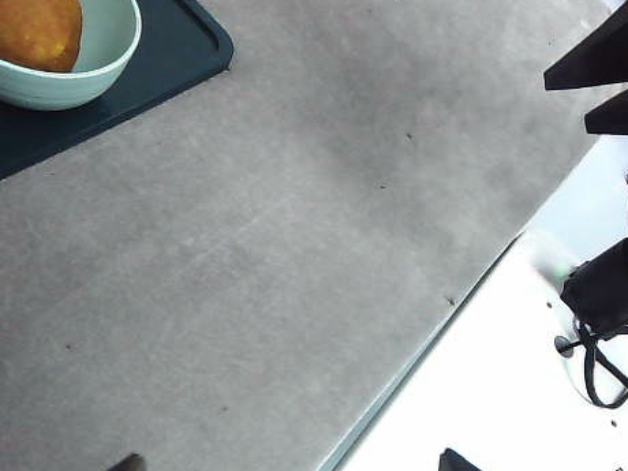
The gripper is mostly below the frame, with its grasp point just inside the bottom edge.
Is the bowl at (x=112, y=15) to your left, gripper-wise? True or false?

true

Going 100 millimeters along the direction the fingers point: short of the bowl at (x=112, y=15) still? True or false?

true

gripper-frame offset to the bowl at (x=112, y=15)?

left: 116 millimeters, up: 114 millimeters, forward: 333 millimeters

